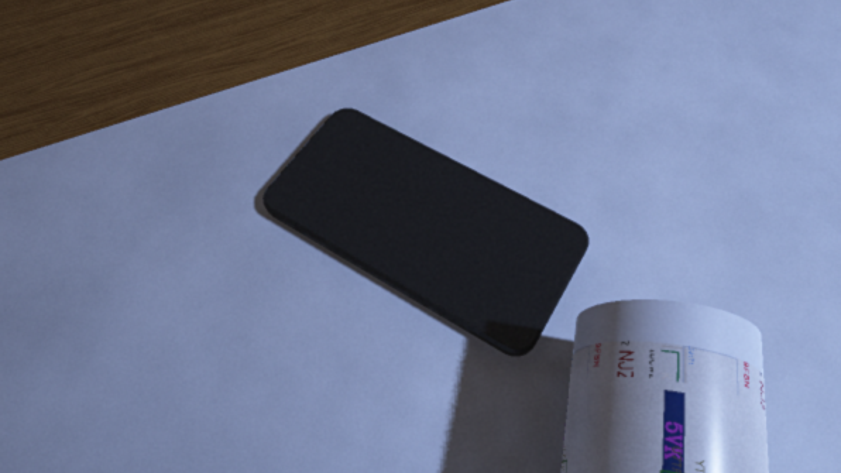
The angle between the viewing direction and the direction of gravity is 25°.
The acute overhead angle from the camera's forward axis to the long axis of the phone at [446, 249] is 52°.
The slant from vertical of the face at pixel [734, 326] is 66°.
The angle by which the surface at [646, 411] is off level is 27°.
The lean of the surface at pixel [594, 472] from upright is 36°.
